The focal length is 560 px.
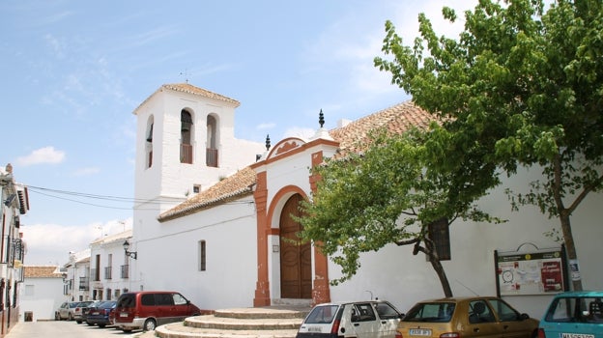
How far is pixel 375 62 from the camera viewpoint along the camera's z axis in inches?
397

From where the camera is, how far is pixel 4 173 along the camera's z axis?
17109mm

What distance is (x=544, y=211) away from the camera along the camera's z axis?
9867 millimetres

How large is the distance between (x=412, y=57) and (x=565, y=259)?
4849 millimetres

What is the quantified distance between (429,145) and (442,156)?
286 millimetres

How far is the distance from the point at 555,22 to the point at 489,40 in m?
0.98

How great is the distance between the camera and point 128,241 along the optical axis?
29.8 m

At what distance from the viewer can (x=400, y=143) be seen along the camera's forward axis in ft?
28.4

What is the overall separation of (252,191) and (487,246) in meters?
9.39

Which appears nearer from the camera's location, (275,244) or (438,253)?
(438,253)

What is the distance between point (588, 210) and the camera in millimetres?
10391

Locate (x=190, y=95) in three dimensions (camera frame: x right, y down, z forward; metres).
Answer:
(-5.59, -3.73, 28.33)

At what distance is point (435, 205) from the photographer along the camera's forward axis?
10.5m

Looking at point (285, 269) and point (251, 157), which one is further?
point (251, 157)

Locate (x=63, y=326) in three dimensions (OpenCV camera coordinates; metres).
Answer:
(-11.22, 7.44, 26.42)

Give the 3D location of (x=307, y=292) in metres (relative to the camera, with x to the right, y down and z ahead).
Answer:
(0.20, 3.85, 17.52)

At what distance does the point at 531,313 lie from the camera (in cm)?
1111

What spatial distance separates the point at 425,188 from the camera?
392 inches

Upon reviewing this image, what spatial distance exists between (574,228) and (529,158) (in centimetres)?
299

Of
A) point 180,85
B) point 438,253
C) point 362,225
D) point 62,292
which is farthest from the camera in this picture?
point 62,292

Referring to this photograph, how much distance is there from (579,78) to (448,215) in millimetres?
3492

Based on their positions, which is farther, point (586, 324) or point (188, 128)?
point (188, 128)

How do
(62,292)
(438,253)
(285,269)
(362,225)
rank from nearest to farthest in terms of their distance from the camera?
(362,225), (438,253), (285,269), (62,292)
